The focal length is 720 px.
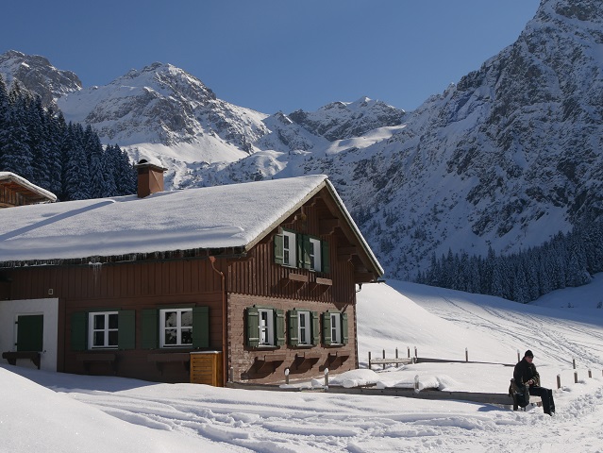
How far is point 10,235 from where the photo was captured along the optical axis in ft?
74.9

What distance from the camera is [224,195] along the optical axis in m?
23.6

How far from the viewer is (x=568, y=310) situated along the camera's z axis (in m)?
72.9

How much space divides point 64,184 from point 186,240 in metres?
55.4

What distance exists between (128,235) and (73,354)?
378 cm

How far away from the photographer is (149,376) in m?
20.0

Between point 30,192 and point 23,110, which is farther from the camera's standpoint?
point 23,110

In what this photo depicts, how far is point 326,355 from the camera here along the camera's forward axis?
2553cm

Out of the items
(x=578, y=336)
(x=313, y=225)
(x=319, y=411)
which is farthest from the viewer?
(x=578, y=336)

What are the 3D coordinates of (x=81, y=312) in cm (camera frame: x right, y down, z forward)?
(-632, 248, 2070)

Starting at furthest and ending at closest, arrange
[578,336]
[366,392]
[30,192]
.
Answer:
[578,336] → [30,192] → [366,392]

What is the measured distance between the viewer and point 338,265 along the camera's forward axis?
90.5 ft

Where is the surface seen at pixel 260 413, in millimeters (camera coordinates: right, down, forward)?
(-799, 3688, 14172)

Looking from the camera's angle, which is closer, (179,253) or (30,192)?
(179,253)

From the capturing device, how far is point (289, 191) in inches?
902

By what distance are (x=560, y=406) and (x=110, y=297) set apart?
12.3 m

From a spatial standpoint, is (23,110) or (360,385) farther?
(23,110)

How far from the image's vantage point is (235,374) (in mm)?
19797

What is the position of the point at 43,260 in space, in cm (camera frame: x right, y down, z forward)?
(-735, 96, 2053)

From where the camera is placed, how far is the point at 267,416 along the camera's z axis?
13992 mm

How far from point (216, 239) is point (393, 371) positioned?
38.1 ft

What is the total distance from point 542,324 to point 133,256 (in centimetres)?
4601

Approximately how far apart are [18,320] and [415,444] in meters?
14.1
